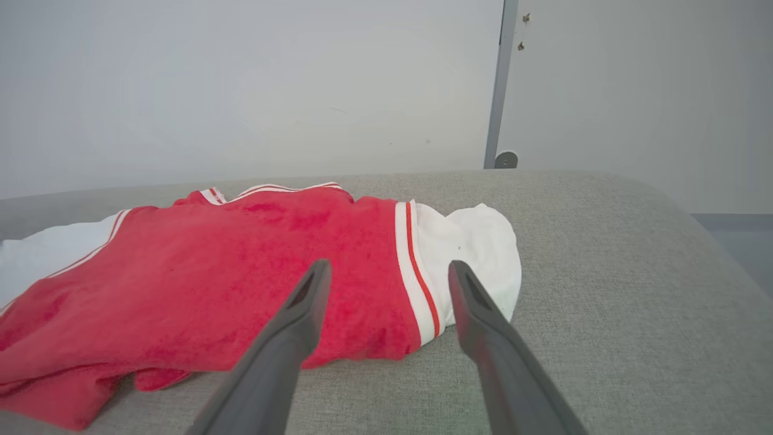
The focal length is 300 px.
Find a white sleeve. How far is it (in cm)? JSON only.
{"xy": [468, 236], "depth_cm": 21.4}
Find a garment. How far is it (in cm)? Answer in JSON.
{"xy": [165, 286], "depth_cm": 18.8}
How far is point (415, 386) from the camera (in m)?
0.164
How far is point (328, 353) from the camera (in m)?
0.162
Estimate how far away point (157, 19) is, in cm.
41.1
